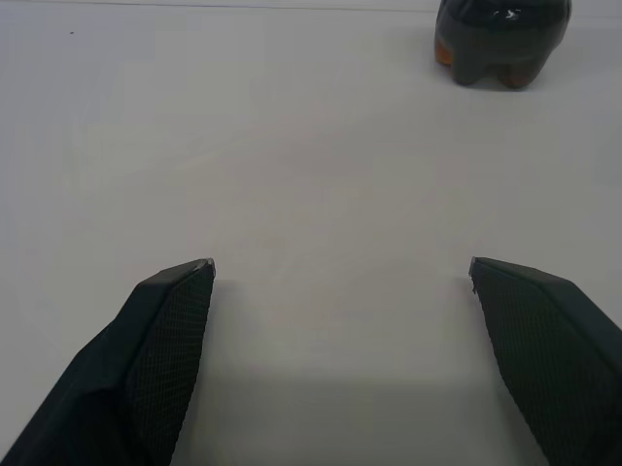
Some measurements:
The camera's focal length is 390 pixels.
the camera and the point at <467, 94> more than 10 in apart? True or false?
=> False
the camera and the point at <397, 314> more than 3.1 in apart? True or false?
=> True
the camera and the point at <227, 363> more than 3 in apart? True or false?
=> True
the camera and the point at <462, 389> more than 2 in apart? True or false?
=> True
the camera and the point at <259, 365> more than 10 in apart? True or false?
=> False
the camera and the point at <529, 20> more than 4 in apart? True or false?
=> True
